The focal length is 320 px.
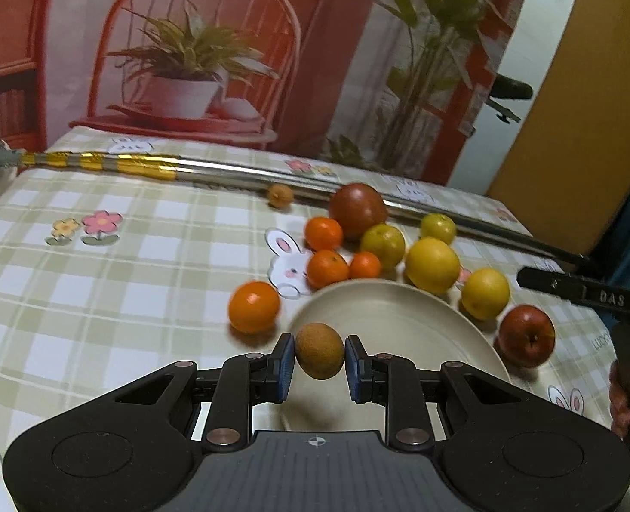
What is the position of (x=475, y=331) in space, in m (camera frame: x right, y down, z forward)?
(0.143, 0.067, 0.255)

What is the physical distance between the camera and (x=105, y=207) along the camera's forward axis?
0.28m

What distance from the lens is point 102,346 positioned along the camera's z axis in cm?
17.7

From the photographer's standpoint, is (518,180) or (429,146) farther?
(429,146)

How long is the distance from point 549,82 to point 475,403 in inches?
30.75

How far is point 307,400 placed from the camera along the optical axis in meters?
0.19

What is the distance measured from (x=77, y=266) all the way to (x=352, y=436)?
26.2 cm

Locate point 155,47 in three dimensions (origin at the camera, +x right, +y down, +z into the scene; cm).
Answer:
(-30.0, -39.7, 45.7)

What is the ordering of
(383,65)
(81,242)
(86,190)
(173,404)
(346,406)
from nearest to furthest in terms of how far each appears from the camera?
(173,404) < (346,406) < (81,242) < (86,190) < (383,65)

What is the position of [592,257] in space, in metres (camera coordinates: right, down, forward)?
(0.675, -0.004, 0.564)

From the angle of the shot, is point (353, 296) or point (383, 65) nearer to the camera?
point (353, 296)

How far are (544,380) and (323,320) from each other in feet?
0.85

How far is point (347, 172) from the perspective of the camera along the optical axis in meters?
0.51

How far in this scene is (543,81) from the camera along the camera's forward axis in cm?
51.0

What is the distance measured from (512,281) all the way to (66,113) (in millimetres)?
872

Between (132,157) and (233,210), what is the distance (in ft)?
0.48

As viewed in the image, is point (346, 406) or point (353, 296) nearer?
point (346, 406)

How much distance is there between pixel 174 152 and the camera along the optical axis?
1.328 feet

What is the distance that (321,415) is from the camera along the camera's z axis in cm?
18.5

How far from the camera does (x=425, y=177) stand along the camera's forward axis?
2.653 ft

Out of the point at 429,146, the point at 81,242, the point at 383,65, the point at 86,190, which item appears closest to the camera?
the point at 81,242

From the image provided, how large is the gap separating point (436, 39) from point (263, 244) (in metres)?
0.63

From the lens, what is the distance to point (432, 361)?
0.800ft
